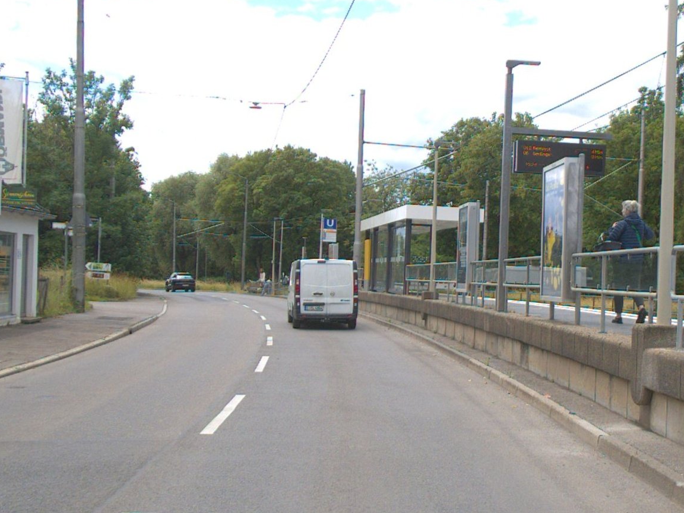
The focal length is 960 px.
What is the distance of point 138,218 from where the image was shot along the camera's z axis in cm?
5773

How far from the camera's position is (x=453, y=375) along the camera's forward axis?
1531cm

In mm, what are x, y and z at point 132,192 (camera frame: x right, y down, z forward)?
(-12539, -3689, 58754)

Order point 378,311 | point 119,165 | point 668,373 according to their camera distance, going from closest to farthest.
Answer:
point 668,373 → point 378,311 → point 119,165

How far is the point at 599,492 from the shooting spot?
6.85 metres

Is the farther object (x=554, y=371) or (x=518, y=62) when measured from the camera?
(x=518, y=62)

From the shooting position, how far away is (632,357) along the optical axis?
9.14 m

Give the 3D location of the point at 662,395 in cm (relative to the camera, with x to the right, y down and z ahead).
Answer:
(292, 120, 851)

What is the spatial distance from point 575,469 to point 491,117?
65654mm

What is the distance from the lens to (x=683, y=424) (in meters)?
7.99

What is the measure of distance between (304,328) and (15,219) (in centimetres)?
871

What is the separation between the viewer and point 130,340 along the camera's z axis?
23534mm

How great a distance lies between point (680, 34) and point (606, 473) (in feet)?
13.2

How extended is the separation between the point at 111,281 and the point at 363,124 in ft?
48.2

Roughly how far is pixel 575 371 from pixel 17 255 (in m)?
16.4

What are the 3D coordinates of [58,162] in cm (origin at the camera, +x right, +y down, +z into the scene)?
(-1567, -495, 5462)

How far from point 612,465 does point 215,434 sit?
3773 mm

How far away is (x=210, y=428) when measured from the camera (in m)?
9.58

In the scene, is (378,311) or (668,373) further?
(378,311)

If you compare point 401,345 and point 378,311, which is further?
point 378,311

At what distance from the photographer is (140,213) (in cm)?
5782

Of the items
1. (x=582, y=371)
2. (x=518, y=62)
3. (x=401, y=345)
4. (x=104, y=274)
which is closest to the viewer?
(x=582, y=371)

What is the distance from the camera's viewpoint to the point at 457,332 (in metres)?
21.2
